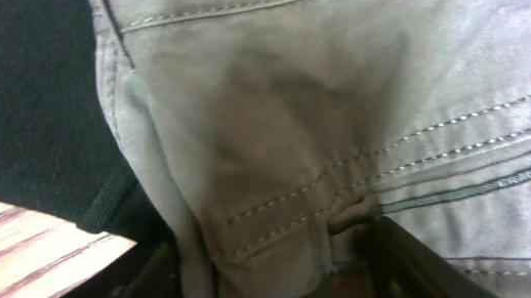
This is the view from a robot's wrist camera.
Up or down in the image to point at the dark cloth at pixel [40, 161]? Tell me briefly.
Should be up.

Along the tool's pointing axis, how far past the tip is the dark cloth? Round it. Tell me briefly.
About 1 cm.

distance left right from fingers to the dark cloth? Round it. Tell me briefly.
7 cm left, roughly.

